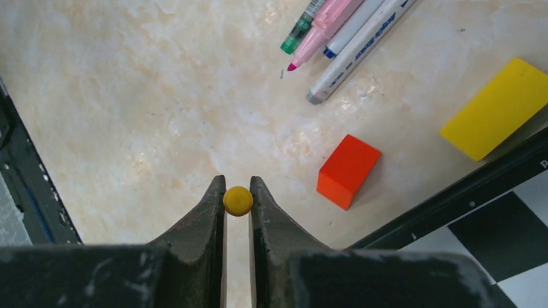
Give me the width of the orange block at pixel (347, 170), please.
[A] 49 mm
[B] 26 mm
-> [B] 26 mm
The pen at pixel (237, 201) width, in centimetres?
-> 1.0 cm
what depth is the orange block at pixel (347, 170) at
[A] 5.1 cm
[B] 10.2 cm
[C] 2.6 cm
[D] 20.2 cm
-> [D] 20.2 cm
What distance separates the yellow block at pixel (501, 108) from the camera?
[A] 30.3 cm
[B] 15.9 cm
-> [B] 15.9 cm
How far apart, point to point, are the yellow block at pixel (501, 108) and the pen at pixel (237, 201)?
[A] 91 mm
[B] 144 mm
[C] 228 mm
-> [B] 144 mm
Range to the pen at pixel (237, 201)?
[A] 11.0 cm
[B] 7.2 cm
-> [A] 11.0 cm
